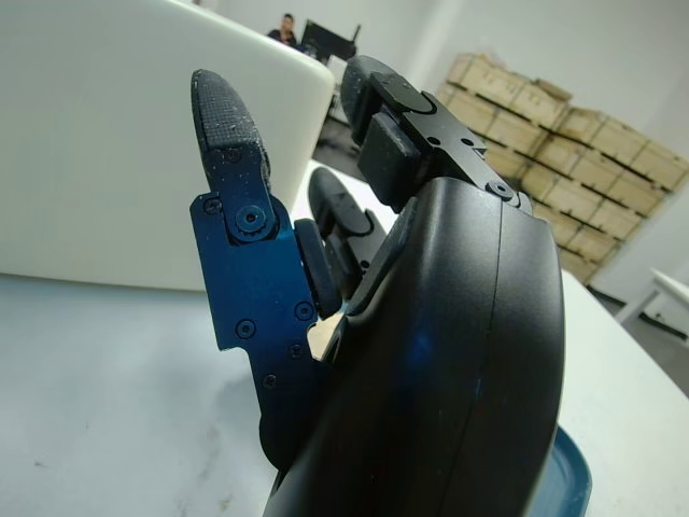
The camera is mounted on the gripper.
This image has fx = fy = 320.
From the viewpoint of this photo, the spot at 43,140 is 6.2in away.
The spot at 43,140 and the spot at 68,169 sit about 0.7in from each other.
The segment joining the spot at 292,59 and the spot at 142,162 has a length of 3.8in.
